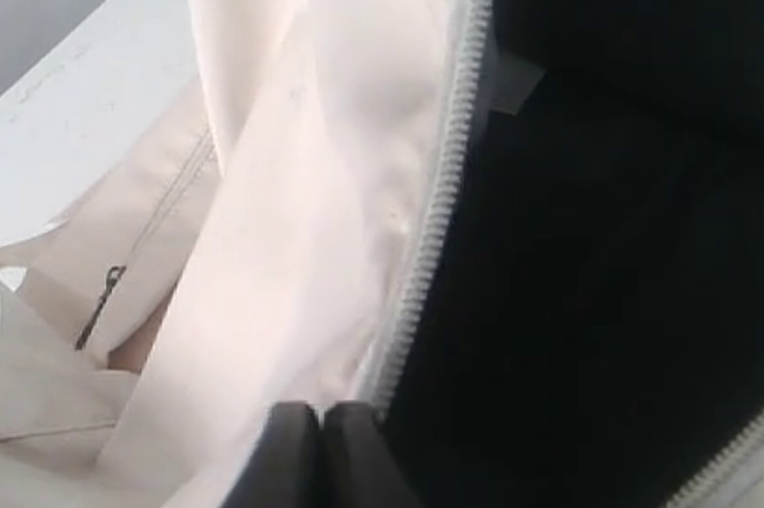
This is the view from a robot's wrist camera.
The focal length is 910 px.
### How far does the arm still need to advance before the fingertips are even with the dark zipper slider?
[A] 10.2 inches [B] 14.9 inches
[A]

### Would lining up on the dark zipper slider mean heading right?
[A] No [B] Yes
[A]

